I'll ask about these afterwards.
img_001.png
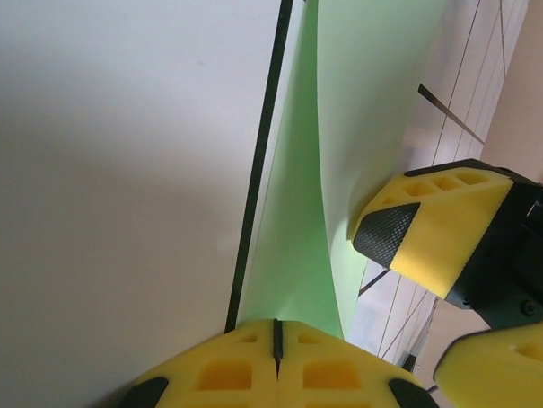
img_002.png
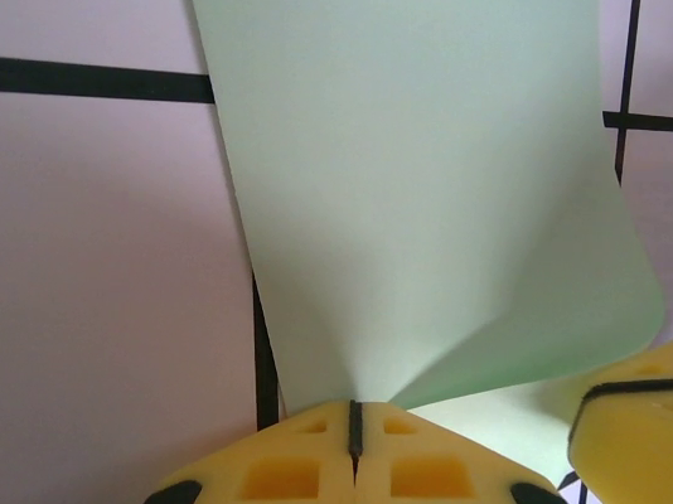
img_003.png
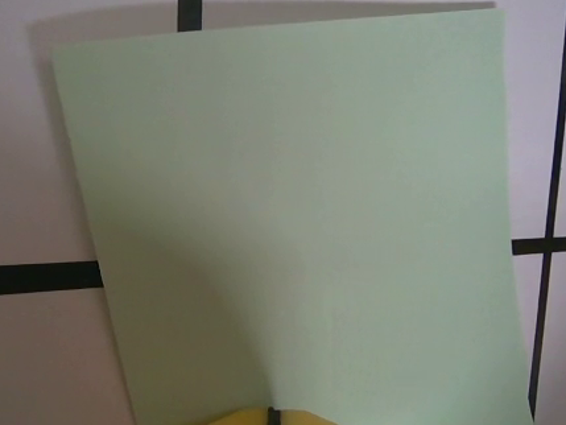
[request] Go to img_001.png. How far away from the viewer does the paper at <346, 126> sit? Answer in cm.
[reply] 10.5 cm
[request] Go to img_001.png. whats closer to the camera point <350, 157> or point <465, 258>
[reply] point <350, 157>
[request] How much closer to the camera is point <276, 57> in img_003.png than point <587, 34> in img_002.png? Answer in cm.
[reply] 2.4 cm
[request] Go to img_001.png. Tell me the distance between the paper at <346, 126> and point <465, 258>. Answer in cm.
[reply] 8.1 cm
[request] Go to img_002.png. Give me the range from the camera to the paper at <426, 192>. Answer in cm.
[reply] 9.6 cm
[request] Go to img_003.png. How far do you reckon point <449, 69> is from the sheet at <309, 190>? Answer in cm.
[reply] 4.3 cm
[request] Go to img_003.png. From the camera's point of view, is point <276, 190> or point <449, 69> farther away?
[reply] point <449, 69>
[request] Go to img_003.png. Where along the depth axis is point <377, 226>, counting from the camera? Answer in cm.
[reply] 10.4 cm
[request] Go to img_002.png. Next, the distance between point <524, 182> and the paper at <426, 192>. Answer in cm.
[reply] 2.9 cm
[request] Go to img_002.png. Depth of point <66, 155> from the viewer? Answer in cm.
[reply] 6.4 cm
